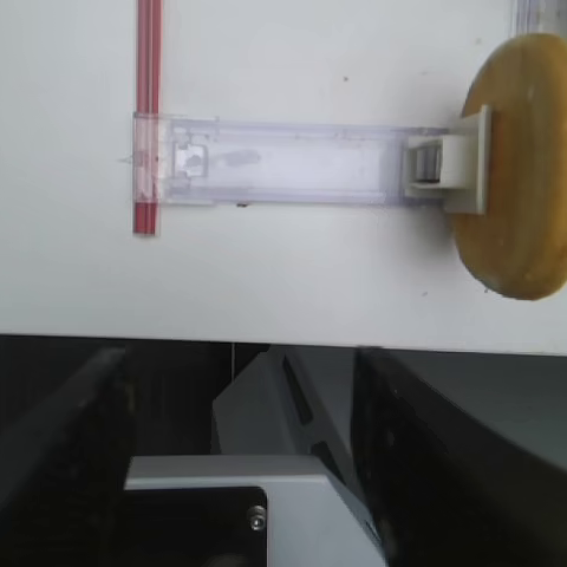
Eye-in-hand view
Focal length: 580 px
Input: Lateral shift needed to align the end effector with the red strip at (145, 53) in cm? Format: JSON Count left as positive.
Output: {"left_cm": 4.1}
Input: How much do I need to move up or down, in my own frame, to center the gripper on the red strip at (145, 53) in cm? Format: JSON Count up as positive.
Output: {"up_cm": 6.0}
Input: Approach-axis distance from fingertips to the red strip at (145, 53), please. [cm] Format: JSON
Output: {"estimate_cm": 16.7}
